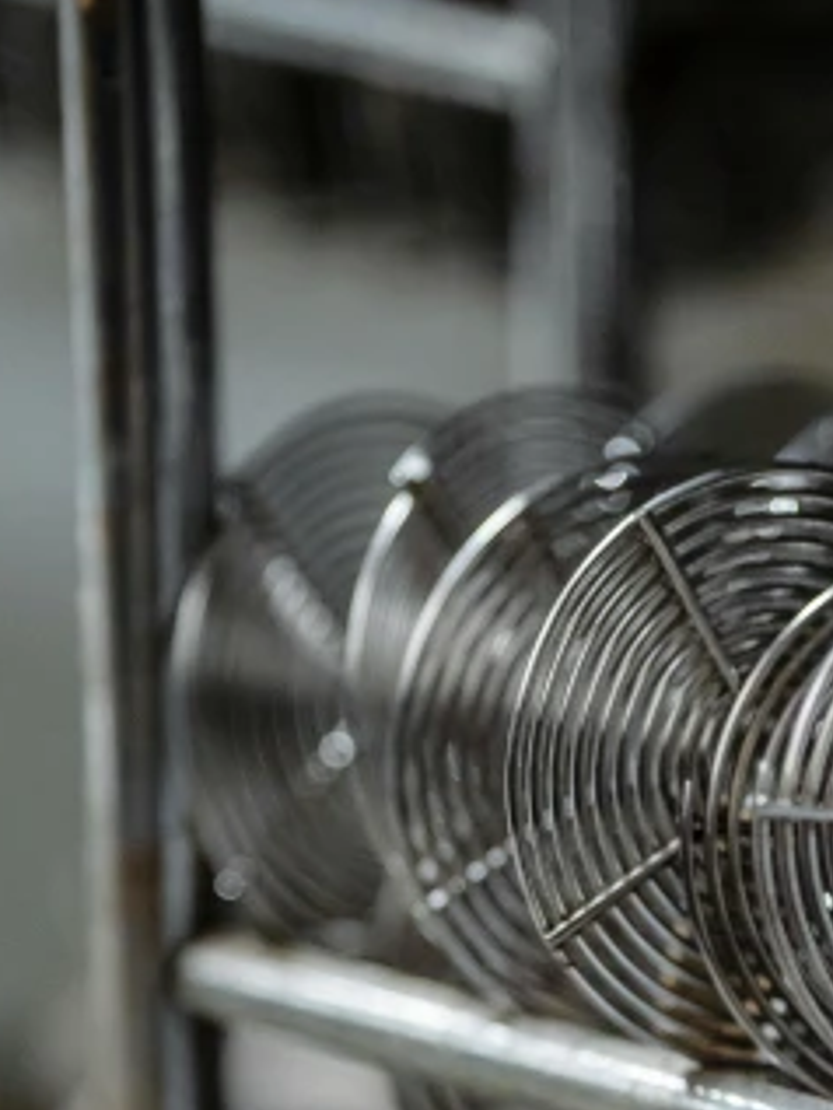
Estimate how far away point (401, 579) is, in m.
1.03
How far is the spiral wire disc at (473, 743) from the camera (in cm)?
101.0
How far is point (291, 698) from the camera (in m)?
1.04
